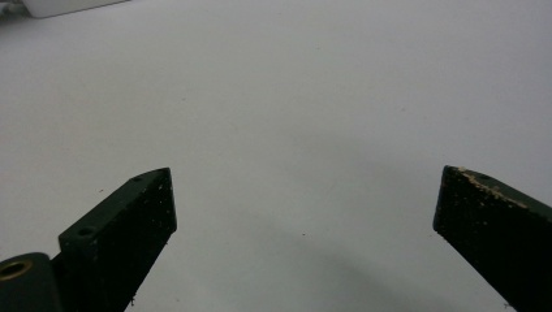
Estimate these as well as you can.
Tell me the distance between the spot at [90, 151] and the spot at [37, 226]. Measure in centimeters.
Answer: 5.5 centimeters
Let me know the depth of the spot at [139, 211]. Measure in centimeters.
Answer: 7.2 centimeters
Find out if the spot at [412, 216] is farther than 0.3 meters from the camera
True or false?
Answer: False
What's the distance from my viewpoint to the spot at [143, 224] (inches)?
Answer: 2.9 inches
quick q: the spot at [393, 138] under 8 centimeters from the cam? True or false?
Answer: False
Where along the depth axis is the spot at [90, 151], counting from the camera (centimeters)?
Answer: 19.0 centimeters
